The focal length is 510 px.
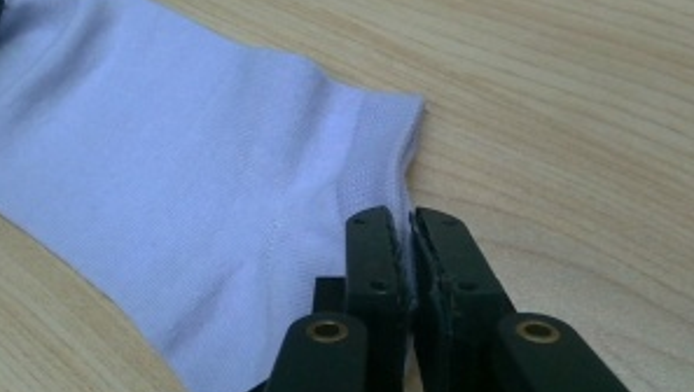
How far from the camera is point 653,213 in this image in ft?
0.387

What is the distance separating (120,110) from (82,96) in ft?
0.055

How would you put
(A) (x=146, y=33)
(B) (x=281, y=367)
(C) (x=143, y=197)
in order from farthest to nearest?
(A) (x=146, y=33)
(C) (x=143, y=197)
(B) (x=281, y=367)

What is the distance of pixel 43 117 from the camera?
16.0 cm

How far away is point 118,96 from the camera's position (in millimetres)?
159

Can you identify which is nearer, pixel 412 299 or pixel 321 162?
pixel 412 299

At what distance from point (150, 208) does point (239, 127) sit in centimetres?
3.1

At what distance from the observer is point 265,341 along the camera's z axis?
0.329 ft

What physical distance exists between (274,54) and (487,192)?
0.245 feet

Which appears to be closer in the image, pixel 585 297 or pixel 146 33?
pixel 585 297

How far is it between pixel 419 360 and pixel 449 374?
0.013 meters

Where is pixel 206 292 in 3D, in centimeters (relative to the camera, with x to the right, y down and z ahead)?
(-3.1, 2.1, 11.1)

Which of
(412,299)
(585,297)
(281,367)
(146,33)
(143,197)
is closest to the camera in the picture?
(281,367)

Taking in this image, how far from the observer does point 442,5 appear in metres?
0.155

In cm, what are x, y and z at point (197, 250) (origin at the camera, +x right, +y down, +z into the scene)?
(-3.5, 1.3, 11.8)

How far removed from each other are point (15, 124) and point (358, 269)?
135 millimetres

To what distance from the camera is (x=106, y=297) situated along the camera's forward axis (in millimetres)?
129

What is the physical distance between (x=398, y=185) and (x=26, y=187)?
11.3 centimetres

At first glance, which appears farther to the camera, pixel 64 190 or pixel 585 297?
pixel 64 190

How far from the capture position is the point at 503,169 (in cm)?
12.9

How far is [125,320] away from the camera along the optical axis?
0.124 meters

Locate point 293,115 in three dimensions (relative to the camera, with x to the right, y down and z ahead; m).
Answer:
(-0.014, -0.020, 0.130)

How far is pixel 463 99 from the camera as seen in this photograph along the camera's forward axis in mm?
140
